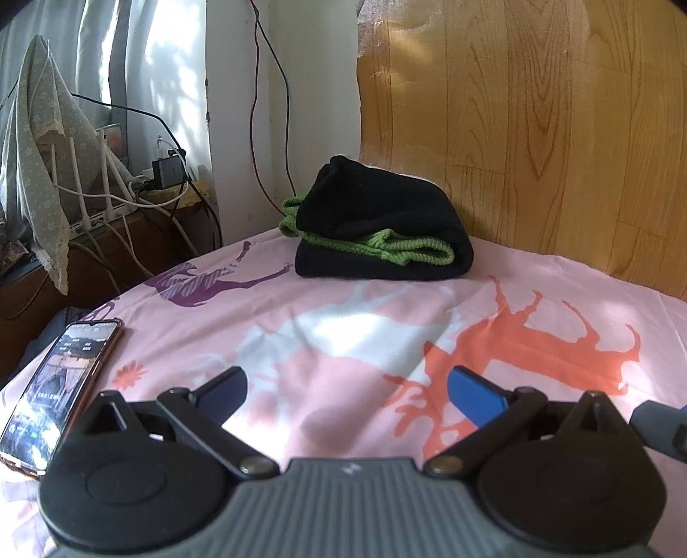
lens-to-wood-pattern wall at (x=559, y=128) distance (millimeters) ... 310
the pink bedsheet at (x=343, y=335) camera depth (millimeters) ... 227
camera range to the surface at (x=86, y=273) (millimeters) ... 358
